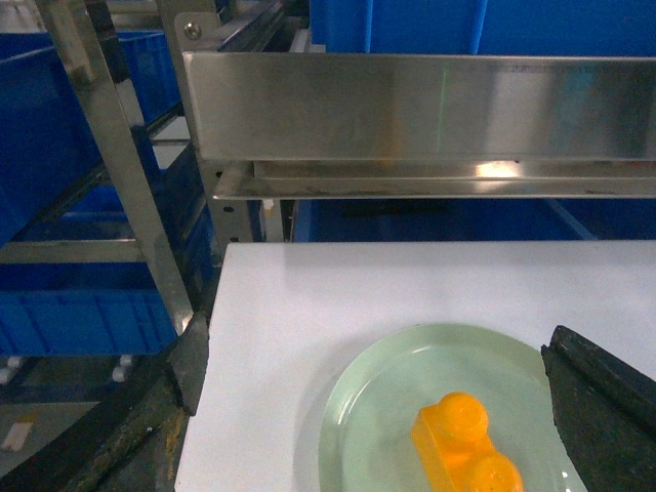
1. Identify whether the end effector should move up or down in the wrist image to point at the pale green plate seen at (390, 379).
a: down
b: up
a
2. Identify whether the end effector should move up or down in the wrist image to point at the yellow block seen at (463, 443).
a: up
b: down
b
3. Would moving the gripper 30 centimeters in its pointing direction leave it still before the pale green plate seen at (390, 379)?
a: Yes
b: No
b
4. Is the metal rack leg seen at (124, 173) located on the left relative to the gripper in this image?
a: Yes
b: No
a
5. Estimate how much forward motion is left before the fingertips draw level with the yellow block seen at (463, 443).
a: 3.6 centimeters
b: 5.6 centimeters
b
6. gripper to the pale green plate seen at (390, 379): go left or go right?
a: right
b: left
a
